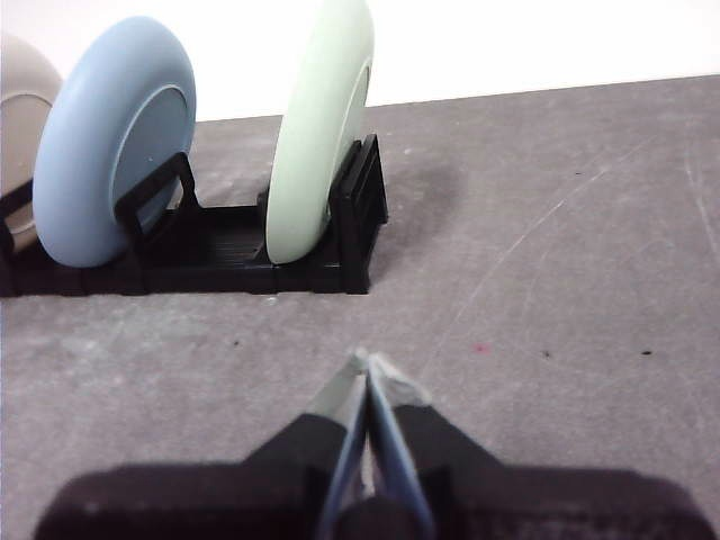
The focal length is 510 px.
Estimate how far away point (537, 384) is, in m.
0.274
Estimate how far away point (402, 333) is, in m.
0.324
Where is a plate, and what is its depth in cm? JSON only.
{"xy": [120, 117], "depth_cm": 33.0}
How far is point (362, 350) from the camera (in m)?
0.314
